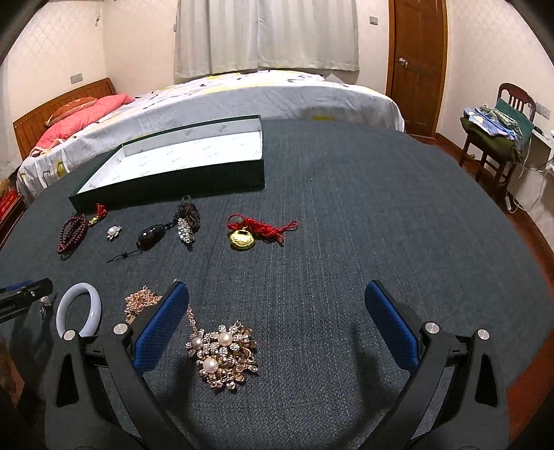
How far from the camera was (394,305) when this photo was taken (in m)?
0.081

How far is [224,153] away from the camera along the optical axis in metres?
0.327

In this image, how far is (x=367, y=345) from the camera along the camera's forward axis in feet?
0.375

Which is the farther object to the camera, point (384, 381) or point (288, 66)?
point (288, 66)

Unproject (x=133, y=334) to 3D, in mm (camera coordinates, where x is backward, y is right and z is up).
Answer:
(-60, -55, -43)

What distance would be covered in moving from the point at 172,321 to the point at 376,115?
690 millimetres

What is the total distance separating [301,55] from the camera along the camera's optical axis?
1391 mm

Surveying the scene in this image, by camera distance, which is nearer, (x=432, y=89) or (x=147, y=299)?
(x=147, y=299)

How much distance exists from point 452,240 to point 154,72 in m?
2.398

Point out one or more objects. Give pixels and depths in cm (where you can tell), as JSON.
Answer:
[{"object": "box", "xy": [172, 183], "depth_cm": 23.2}, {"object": "chair", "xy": [488, 140]}, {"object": "gold chain", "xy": [138, 303]}, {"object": "dark bead pendant", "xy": [152, 235], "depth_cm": 18.4}, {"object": "bed", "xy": [242, 93], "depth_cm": 51.5}, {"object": "crystal pendant", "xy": [185, 230], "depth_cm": 18.9}]

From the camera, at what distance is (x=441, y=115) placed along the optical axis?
5.561ft

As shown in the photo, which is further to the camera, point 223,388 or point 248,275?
point 248,275

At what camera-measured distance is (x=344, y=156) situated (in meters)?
0.313

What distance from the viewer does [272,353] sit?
117 millimetres

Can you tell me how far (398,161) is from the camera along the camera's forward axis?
30.6cm

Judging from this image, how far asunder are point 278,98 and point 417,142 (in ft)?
1.252

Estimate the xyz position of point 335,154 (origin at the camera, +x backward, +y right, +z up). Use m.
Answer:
(-0.320, 0.094, 0.110)

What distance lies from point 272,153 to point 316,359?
292mm
